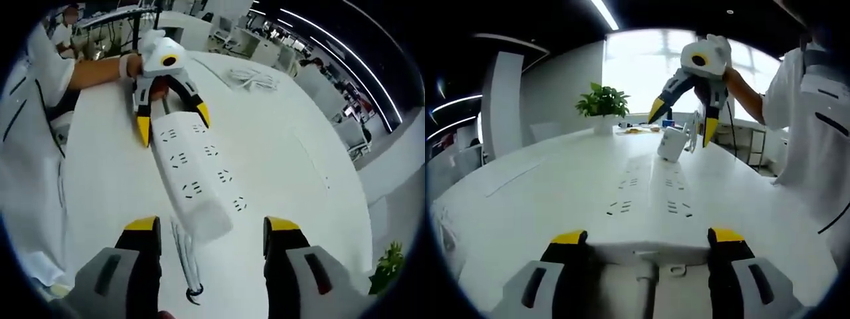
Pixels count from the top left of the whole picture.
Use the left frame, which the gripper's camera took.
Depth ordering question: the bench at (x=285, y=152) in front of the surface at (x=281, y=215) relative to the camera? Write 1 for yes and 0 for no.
0
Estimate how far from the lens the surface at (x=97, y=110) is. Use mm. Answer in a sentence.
Looking through the camera, the surface at (x=97, y=110) is about 216mm away.
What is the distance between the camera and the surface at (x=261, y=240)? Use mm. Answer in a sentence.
In this image, the depth of the surface at (x=261, y=240) is roughly 201mm.
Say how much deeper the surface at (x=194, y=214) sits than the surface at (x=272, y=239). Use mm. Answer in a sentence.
The additional distance from the camera to the surface at (x=194, y=214), beyond the surface at (x=272, y=239), is 114mm.
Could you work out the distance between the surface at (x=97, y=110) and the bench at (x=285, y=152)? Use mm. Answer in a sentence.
The straight-line distance between the surface at (x=97, y=110) and the bench at (x=285, y=152) is 464mm.
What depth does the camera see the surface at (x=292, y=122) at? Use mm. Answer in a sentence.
The surface at (x=292, y=122) has a depth from the camera of 431mm.
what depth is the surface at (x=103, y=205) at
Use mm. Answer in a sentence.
From the viewpoint of this photo, the surface at (x=103, y=205) is 152mm away.
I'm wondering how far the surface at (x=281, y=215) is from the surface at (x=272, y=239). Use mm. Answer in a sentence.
The direct distance between the surface at (x=272, y=239) and the surface at (x=281, y=215) works out to 201mm.
